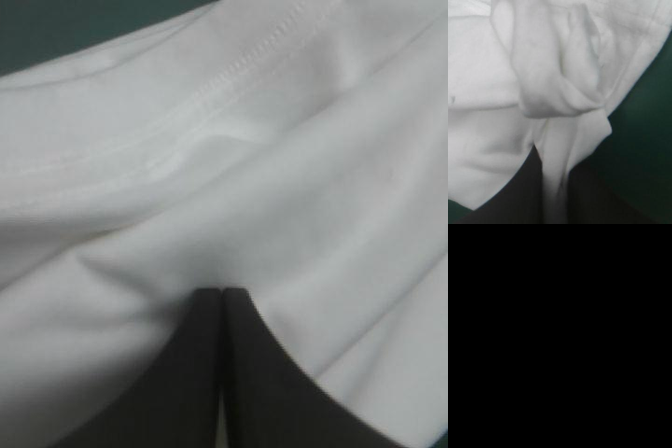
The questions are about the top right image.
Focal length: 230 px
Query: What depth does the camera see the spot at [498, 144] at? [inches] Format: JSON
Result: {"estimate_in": 5.0}
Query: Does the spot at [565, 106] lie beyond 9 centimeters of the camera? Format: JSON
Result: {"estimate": true}
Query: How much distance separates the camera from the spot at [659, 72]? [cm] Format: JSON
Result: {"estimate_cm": 10.2}
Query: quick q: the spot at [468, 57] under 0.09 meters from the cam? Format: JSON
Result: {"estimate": false}
